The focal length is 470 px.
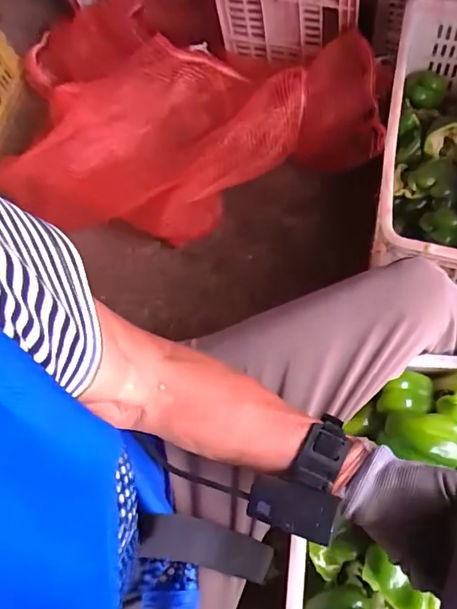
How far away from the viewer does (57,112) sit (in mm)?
1470

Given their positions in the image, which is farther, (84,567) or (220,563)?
(220,563)

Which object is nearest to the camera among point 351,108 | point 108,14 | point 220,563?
point 220,563

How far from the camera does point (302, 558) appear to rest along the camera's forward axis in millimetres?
492

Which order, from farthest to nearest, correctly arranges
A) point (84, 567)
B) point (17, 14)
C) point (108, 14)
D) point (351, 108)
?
1. point (17, 14)
2. point (108, 14)
3. point (351, 108)
4. point (84, 567)

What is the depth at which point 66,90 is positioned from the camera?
143.3cm

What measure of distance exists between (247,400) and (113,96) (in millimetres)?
1221

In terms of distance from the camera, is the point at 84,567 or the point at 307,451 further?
the point at 307,451

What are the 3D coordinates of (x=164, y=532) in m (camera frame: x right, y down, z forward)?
(-0.040, 0.169, 0.352)

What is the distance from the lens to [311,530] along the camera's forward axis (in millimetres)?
330

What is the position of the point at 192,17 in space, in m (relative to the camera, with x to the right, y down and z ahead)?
(-0.057, -0.707, 1.273)

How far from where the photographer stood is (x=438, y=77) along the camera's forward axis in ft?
2.97

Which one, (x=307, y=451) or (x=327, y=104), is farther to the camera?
(x=327, y=104)

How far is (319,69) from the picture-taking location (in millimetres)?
1007

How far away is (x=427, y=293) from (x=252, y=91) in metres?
0.83

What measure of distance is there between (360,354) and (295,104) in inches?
28.63

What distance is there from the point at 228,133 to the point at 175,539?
105.1cm

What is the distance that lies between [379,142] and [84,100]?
2.755ft

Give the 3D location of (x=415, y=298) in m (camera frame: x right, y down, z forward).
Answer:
(0.188, -0.004, 0.433)

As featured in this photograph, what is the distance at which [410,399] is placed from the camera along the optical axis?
1.705 ft

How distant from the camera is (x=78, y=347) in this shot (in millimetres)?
285

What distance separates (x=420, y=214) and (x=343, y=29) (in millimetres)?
450

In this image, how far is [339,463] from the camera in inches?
13.94
